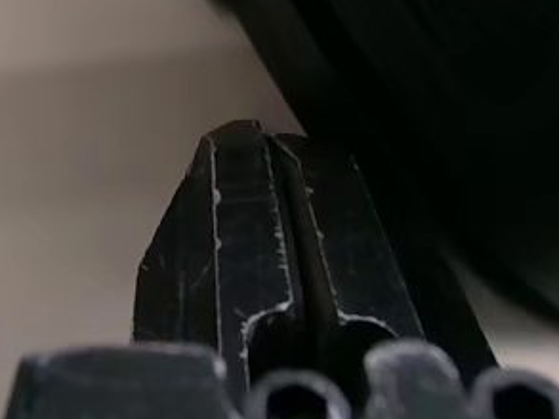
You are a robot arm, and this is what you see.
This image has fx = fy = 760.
what depth is the surface at (329, 296) at
In mm, please. Just the number. 64
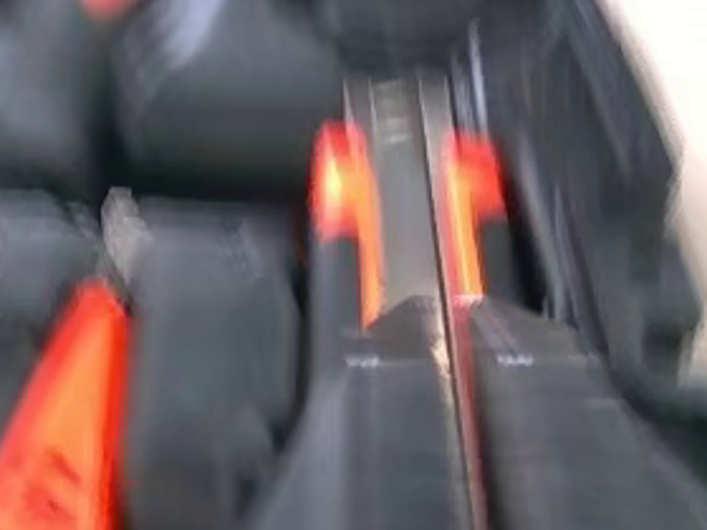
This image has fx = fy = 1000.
what depth is the surface at (137, 3) at
In mm, please. Just the number. 152
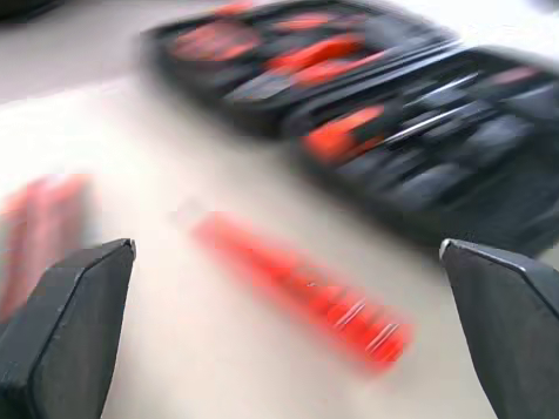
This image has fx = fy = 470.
what depth is the surface at (283, 324) at
In mm, please. Just the number. 172
